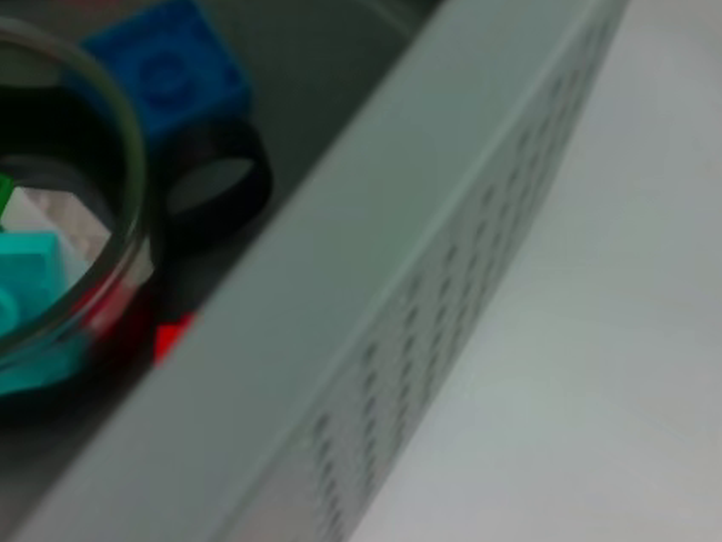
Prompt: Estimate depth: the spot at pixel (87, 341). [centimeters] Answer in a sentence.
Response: From the viewpoint of this photo, the spot at pixel (87, 341) is 19.5 cm away.

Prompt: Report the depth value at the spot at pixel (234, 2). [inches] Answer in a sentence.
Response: Measured from the camera, the spot at pixel (234, 2) is 10.5 in away.

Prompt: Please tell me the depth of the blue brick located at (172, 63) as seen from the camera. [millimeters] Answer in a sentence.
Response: Looking through the camera, the blue brick located at (172, 63) is about 244 mm away.

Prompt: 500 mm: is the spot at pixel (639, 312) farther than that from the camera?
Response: no

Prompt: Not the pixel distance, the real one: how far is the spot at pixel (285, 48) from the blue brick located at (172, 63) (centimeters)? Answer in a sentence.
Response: Measured in 3D, the distance from the spot at pixel (285, 48) to the blue brick located at (172, 63) is 3.1 cm.

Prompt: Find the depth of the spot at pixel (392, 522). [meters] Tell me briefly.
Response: The depth of the spot at pixel (392, 522) is 0.223 m.

